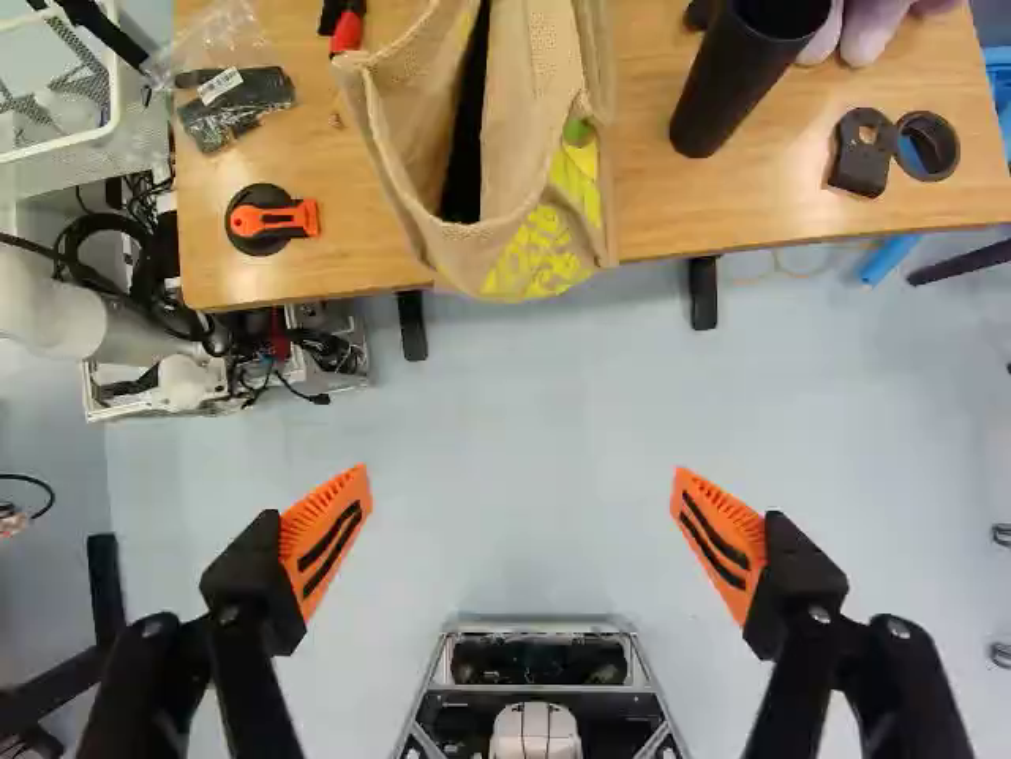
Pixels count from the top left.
the table range from camera: 44.5cm
Euclidean the table–the small white label: 54.4cm
width (the dark packet): 8.3cm
the dark packet length estimate: 14.5cm
